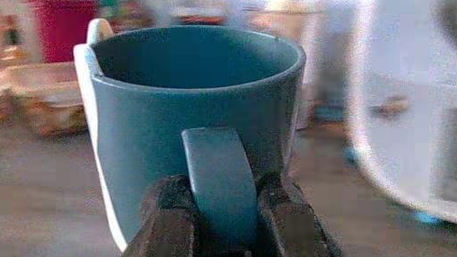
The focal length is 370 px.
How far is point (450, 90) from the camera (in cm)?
30.9
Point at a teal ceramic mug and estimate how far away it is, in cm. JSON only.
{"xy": [196, 101], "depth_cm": 9.5}
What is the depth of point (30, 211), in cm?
31.5
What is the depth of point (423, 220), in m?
0.313
